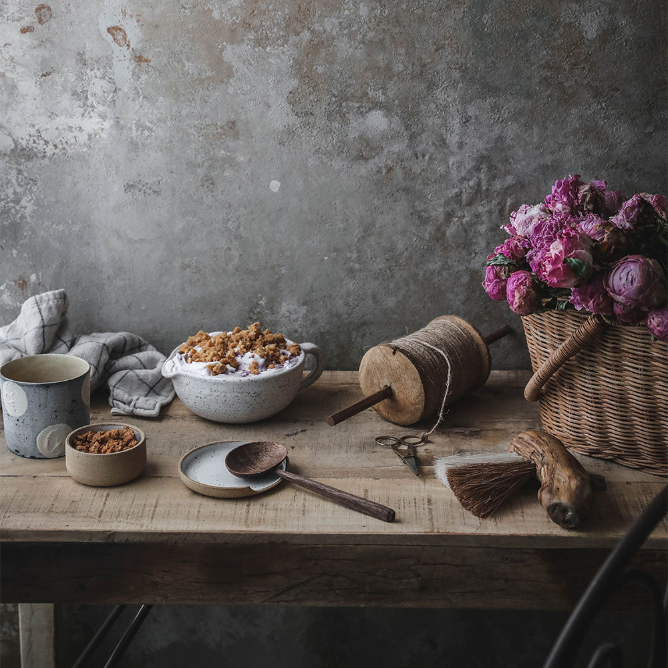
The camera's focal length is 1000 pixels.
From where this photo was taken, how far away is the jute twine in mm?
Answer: ~1106 millimetres
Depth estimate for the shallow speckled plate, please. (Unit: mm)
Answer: ~990 millimetres
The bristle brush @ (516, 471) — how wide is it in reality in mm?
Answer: ~88 millimetres
